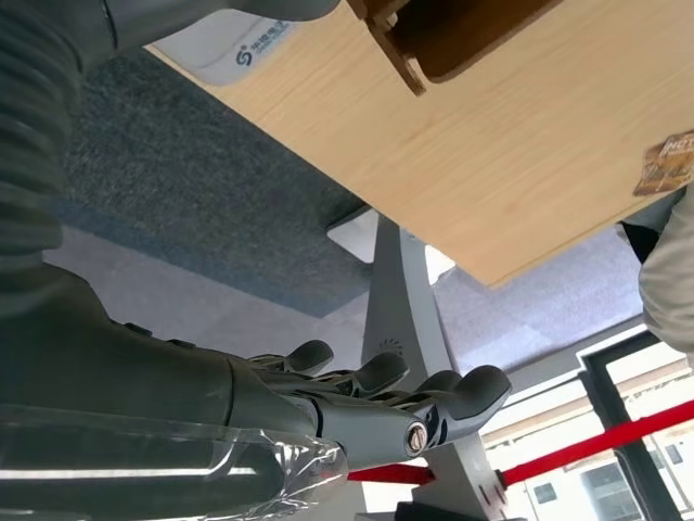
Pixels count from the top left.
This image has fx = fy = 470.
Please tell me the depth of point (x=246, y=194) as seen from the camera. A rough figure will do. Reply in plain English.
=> Point (x=246, y=194) sits about 1.5 metres away.
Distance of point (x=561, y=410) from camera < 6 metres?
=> Yes
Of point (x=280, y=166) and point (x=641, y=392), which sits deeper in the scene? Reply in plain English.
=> Point (x=641, y=392) is the more distant one.
